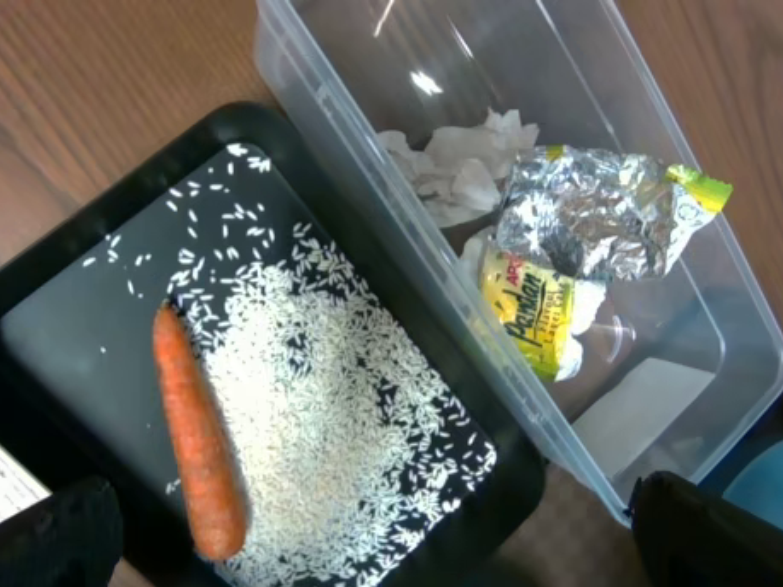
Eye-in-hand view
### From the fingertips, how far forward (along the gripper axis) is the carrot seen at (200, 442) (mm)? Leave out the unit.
144

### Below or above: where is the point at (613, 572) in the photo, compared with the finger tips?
below

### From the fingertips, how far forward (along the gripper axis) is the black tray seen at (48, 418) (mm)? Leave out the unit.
149

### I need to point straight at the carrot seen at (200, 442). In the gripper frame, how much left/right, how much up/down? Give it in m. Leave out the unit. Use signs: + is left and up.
[+0.084, -0.107]

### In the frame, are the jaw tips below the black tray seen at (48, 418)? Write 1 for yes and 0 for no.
1

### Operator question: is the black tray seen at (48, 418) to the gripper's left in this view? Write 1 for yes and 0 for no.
1

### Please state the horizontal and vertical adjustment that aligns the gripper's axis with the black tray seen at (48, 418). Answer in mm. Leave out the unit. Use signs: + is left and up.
[+159, -96]

